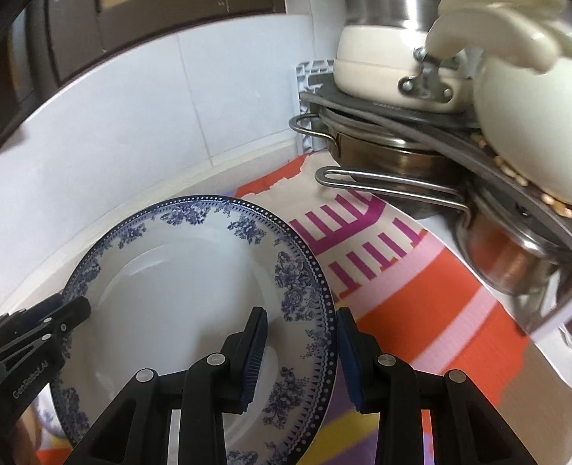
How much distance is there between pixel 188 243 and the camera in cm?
16.3

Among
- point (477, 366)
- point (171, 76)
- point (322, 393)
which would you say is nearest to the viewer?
point (322, 393)

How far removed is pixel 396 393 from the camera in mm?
53

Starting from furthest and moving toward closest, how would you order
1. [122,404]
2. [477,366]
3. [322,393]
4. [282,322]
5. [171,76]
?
1. [171,76]
2. [477,366]
3. [282,322]
4. [322,393]
5. [122,404]

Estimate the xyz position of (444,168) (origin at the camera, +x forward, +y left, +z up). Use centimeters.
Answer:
(20.2, -15.7, 6.8)

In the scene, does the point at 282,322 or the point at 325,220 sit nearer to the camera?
the point at 282,322

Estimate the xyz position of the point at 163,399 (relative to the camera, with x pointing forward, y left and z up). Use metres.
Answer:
(0.059, 0.041, -0.053)

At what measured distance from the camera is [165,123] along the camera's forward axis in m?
0.251

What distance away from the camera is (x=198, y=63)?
225 millimetres

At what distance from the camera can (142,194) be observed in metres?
0.286

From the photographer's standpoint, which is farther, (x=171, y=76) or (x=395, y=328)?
(x=171, y=76)

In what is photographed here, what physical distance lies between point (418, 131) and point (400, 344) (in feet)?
0.591

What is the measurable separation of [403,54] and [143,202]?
13.49 inches

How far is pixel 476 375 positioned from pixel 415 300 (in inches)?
3.77

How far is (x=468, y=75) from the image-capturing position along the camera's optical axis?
0.154 meters

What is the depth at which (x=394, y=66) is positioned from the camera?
0.169m

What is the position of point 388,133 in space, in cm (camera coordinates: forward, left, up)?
(20.6, -9.6, 9.6)

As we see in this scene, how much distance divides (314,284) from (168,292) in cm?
9.3

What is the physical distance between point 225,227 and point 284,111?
0.790 ft

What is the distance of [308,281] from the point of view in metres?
0.123

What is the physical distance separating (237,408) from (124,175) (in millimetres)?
303

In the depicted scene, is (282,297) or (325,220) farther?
(325,220)

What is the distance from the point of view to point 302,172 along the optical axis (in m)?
0.342
